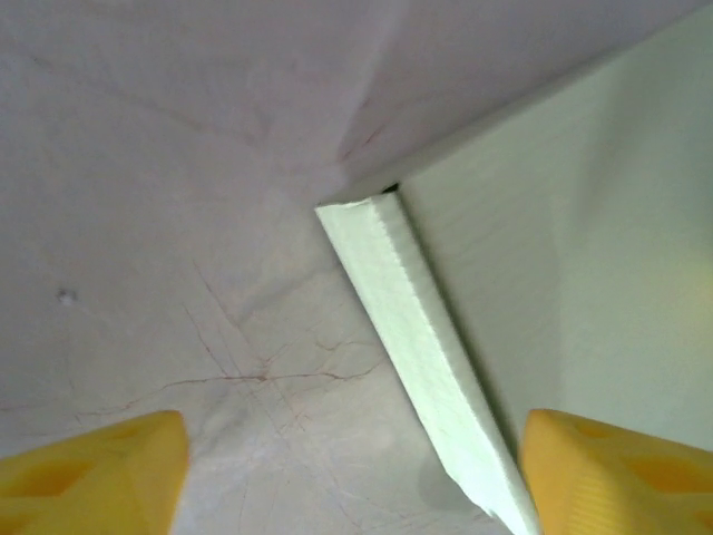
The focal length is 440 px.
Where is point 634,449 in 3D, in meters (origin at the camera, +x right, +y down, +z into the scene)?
(0.047, 0.030, 0.072)

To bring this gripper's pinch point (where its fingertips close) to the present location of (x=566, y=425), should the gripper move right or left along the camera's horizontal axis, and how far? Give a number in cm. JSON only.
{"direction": "right", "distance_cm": 3.9}

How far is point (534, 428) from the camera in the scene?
8.7 centimetres

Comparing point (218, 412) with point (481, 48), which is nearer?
point (218, 412)

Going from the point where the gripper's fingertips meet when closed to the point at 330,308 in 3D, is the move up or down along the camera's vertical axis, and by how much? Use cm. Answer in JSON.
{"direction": "up", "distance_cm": 2.3}

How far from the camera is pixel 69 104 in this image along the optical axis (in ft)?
0.350

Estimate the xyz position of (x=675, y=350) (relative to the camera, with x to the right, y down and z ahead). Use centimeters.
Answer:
(10.0, 2.5, 13.2)

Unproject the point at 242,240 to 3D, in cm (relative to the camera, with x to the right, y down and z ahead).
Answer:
(-3.0, -0.8, 12.3)

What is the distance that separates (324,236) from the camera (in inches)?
5.18

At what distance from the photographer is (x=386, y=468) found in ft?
0.463

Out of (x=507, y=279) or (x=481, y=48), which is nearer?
(x=507, y=279)

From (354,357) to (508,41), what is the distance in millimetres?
123

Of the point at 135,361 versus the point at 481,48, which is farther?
the point at 481,48

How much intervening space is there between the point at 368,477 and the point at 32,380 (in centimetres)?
9.8

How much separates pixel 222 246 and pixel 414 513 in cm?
10.8

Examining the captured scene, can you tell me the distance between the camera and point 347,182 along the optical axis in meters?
0.134

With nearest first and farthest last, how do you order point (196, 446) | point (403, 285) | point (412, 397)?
point (403, 285) → point (196, 446) → point (412, 397)

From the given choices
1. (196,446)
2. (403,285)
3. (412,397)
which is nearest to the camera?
(403,285)

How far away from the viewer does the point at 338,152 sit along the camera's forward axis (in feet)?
0.435

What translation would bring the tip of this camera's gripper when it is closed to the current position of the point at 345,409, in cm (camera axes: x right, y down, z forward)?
(-0.2, 0.8, 4.3)

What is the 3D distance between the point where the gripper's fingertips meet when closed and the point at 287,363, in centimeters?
4.1

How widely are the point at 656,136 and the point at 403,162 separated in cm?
7.2

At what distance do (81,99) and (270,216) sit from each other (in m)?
0.055

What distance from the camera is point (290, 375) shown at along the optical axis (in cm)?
12.9

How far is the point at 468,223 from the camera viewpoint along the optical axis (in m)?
0.098

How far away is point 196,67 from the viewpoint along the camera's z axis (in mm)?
117

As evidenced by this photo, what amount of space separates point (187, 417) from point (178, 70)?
0.306 ft
